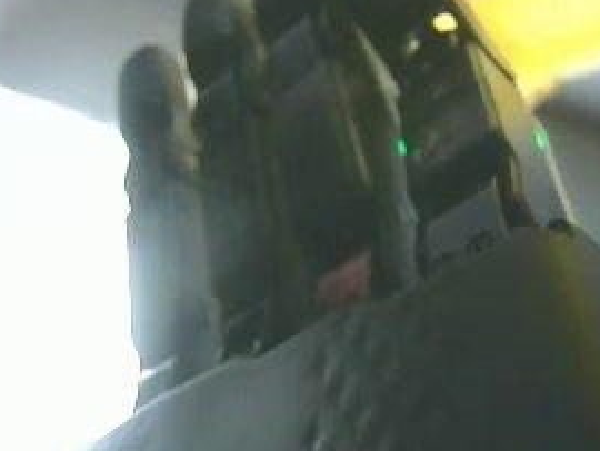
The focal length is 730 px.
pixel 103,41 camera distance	18.5 inches
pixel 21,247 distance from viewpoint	18.1 inches
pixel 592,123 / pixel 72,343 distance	13.6 inches
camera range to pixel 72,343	18.0 inches
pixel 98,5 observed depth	18.6 inches
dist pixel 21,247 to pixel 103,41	5.8 inches
